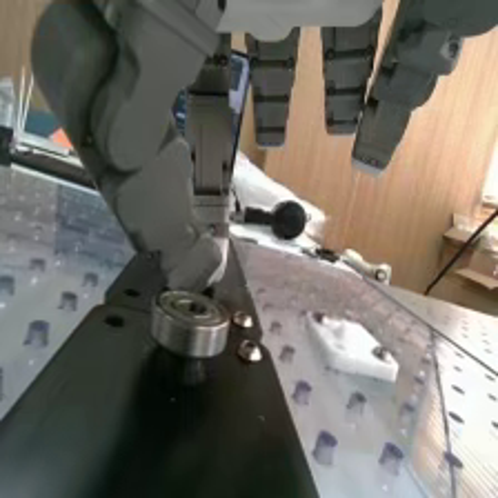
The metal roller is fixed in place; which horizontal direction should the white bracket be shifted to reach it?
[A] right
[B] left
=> B
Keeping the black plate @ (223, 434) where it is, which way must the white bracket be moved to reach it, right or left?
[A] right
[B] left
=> B
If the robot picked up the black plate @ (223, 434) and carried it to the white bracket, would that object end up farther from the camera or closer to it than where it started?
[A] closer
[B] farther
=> B
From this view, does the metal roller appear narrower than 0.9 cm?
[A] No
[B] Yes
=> A
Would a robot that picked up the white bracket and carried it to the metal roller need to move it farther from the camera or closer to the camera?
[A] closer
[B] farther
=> A
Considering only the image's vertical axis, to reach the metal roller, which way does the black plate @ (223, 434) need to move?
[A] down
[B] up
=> B
